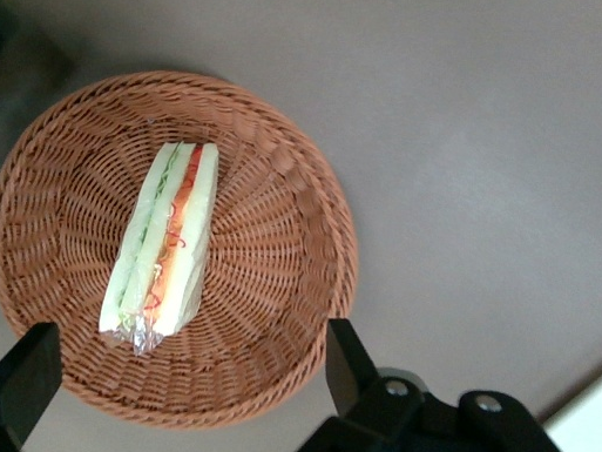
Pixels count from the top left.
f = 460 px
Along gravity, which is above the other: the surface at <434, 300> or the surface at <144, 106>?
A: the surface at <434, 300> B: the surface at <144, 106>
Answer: B: the surface at <144, 106>
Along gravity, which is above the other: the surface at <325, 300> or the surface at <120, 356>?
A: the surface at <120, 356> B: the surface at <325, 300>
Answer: B: the surface at <325, 300>
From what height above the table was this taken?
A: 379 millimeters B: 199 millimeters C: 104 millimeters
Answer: A: 379 millimeters
